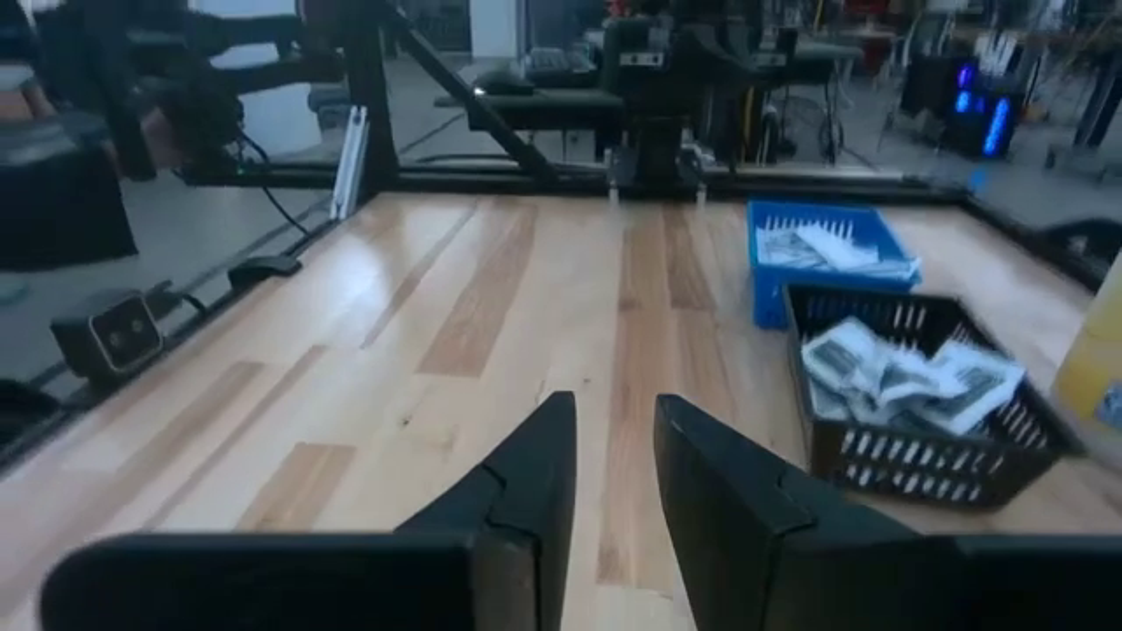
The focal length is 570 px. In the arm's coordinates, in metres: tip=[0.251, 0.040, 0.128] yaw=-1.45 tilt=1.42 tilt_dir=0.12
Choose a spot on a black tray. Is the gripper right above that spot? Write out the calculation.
Black tray: at (968, 472)
Where the gripper would land: below the picture
Offset right in the picture ≈ 0.173 m
Offset up in the picture ≈ 0.105 m
Picture right, in the arm's axes = (cos(yaw), sin(yaw)) = (cos(-1.45), sin(-1.45)) = (0.121, -0.993)
Picture up, in the arm's axes = (-sin(yaw), cos(yaw)) = (0.993, 0.121)
Move = offset right × picture right + offset up × picture up = 0.173 × (0.121, -0.993) + 0.105 × (0.993, 0.121) = (0.125, -0.159) m
Target = tip + move = (0.251, 0.040) + (0.125, -0.159) = (0.376, -0.119) m
Length of the move = √(0.125² + (-0.159)²) = 0.202 m
Lined up (within 0.02 m)? 0.202 ≥ 0.02, so no
